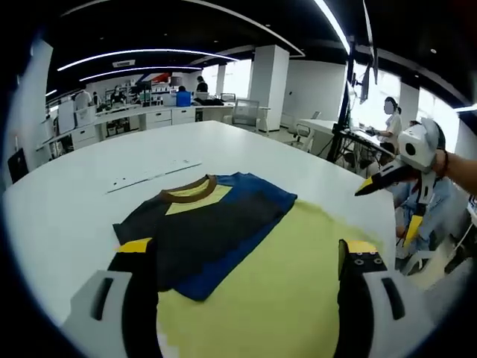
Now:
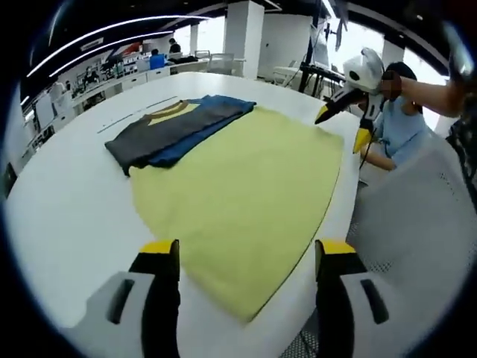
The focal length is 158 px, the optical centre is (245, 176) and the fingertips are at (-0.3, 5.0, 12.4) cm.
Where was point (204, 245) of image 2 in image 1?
out of view
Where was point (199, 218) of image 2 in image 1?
out of view
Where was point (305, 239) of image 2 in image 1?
out of view
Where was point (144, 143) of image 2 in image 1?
[163, 252]
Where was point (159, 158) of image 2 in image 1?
[185, 289]
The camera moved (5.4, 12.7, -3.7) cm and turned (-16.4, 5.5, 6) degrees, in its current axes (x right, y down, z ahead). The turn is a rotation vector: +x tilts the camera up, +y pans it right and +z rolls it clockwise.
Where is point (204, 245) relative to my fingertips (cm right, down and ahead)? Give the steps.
In image 1: out of view, so can't triangulate
Estimated depth ~ 13.8 cm
Right of the camera ~ -4.0 cm
Down from the camera ~ 6.7 cm
Offset = (right, down, depth) - fingertips = (-4.0, 6.7, 13.8) - (-0.3, 5.0, 12.4) = (-3.7, 1.7, 1.4) cm
Would closing now pinch that exact spot? maybe
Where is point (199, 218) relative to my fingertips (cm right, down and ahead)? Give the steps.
In image 1: out of view, so can't triangulate
Estimated depth ~ 15.8 cm
Right of the camera ~ -4.9 cm
Down from the camera ~ 4.4 cm
Offset = (right, down, depth) - fingertips = (-4.9, 4.4, 15.8) - (-0.3, 5.0, 12.4) = (-4.6, -0.6, 3.4) cm
Would closing now pinch that exact spot? no
